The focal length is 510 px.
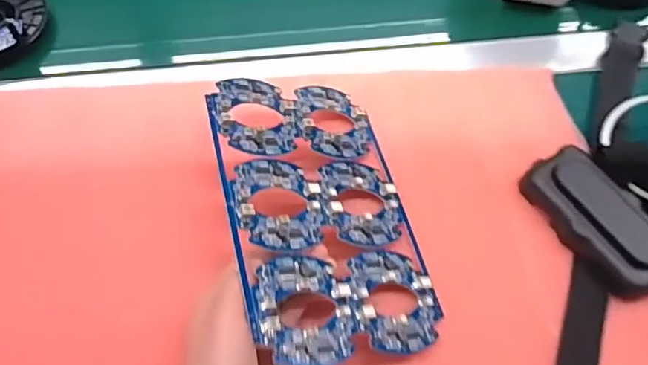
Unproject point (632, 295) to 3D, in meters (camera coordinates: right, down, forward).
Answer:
(0.198, 0.073, 0.374)

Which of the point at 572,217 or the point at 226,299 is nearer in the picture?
the point at 226,299

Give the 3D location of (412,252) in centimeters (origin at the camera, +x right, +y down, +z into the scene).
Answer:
(5.9, 4.8, 37.1)

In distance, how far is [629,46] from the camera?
19.19 inches

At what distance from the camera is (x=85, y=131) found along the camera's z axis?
431 mm

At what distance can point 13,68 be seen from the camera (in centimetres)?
44.1

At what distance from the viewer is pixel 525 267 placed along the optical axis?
383 mm

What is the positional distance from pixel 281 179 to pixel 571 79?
0.299 m

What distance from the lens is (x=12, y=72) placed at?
0.442 meters

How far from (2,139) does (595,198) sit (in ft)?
1.454

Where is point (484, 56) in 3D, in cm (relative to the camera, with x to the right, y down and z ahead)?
(16.8, -13.5, 57.7)

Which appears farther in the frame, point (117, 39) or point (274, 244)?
point (117, 39)

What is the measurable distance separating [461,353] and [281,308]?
120 millimetres

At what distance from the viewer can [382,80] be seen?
44.3 centimetres

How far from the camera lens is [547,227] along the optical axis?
397mm

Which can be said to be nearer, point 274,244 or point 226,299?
point 226,299

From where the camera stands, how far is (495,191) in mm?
410

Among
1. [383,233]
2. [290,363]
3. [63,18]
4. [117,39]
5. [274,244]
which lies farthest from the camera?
[117,39]

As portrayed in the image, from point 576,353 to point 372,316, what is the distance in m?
0.137

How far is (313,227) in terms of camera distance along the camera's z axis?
33.9 centimetres

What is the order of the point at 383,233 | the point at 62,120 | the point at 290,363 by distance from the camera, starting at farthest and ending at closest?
the point at 62,120, the point at 383,233, the point at 290,363

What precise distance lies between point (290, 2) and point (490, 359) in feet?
2.883

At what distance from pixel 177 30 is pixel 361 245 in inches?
31.79
